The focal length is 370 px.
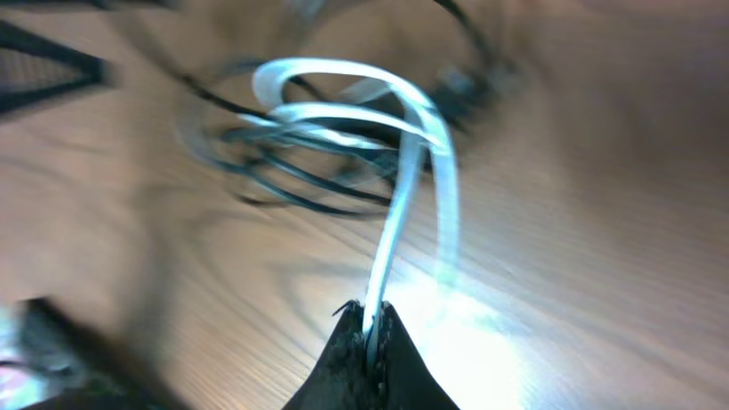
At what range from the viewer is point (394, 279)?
0.247 meters

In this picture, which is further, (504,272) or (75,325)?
(75,325)

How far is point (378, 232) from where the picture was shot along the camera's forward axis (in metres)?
0.254

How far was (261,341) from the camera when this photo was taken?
29.6cm

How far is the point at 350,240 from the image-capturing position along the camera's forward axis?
0.264 metres

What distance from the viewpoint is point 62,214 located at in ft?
1.443

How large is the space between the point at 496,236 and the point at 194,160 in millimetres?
270

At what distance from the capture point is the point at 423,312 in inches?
9.36

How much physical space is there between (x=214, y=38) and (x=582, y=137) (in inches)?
12.15

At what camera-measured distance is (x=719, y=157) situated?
0.576ft

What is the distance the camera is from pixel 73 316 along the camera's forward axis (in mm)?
421

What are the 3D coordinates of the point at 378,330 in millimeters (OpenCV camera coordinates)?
(4, 27, 79)

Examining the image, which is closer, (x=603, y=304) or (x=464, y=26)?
(x=603, y=304)

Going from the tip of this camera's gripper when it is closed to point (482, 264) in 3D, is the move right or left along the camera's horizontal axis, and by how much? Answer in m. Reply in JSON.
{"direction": "right", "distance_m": 0.073}

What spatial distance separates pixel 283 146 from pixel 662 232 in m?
0.248

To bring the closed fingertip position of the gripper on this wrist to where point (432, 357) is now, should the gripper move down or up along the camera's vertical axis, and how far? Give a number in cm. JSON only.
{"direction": "down", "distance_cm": 6.3}

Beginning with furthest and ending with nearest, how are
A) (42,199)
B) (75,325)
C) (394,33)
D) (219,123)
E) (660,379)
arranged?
(42,199)
(75,325)
(219,123)
(394,33)
(660,379)

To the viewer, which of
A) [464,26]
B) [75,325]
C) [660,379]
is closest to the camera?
[660,379]

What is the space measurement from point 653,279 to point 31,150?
25.96 inches

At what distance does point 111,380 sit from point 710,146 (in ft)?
1.609

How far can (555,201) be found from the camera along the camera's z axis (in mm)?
206

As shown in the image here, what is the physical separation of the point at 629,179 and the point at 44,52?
34.8 centimetres

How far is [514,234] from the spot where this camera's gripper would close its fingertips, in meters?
0.151

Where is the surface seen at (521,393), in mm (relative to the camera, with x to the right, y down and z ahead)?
(92, 109, 210)

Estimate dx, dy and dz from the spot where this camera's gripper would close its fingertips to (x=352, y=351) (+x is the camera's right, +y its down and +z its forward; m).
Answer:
(-0.001, -0.006, -0.024)

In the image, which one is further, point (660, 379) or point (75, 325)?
point (75, 325)

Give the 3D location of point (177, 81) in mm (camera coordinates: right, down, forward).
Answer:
(-178, -118, 355)
